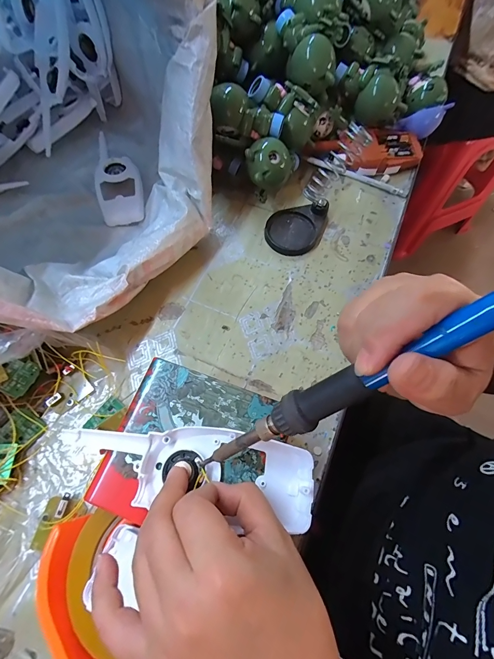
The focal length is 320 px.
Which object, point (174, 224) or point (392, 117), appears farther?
point (392, 117)

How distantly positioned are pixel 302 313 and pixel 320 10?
377 mm

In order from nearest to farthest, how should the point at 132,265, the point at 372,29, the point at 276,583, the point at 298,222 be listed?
the point at 276,583 < the point at 132,265 < the point at 298,222 < the point at 372,29

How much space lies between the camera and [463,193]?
1.369m

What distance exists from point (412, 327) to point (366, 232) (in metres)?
0.328

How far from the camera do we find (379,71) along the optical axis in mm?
418

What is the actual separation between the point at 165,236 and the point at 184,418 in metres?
0.196

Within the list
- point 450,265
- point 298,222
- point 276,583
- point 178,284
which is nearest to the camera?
point 276,583

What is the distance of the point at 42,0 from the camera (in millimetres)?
382

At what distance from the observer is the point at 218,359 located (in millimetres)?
348

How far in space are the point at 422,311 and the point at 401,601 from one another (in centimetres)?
23.2

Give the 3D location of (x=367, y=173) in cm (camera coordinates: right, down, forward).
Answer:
(16.8, -21.8, 44.8)

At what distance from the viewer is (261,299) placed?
0.379 metres

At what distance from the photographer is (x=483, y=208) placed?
1285 mm

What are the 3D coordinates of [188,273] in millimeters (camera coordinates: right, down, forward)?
(-71, -68, 391)

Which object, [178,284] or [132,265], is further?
[178,284]

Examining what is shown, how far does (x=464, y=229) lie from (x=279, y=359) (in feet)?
4.194

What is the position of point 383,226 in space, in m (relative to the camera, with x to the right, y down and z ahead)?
(0.180, -0.136, 0.424)

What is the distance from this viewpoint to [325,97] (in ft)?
1.363

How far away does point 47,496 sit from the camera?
29.2 cm

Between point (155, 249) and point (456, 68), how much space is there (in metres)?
0.871

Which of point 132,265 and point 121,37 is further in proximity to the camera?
point 121,37

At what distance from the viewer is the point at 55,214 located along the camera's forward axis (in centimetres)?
41.4
